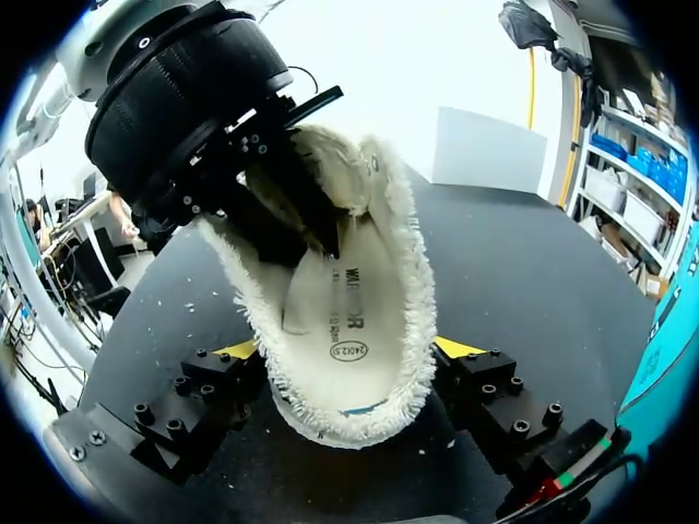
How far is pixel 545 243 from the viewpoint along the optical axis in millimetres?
217

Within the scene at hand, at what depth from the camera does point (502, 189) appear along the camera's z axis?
0.38 m

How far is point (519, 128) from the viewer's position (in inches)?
11.98

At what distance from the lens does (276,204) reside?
0.443 feet

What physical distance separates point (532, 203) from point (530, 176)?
9.2 cm

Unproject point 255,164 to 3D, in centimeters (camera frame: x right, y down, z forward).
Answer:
(-5.3, -5.3, 11.3)

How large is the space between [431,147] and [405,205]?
1.051 ft

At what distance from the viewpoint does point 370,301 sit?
122 mm

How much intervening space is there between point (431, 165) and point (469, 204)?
10.4cm

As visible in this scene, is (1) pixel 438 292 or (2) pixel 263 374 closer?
(2) pixel 263 374

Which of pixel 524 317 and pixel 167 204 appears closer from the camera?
pixel 167 204

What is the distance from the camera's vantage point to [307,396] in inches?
3.05

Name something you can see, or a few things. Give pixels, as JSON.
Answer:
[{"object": "shoe", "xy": [383, 219]}]

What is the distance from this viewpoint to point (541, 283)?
162mm

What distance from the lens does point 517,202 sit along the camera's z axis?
0.33 meters

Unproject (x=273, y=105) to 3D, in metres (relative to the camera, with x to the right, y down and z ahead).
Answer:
(-0.040, -0.079, 0.095)

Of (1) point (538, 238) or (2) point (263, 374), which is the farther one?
(1) point (538, 238)

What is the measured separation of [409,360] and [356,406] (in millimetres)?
28
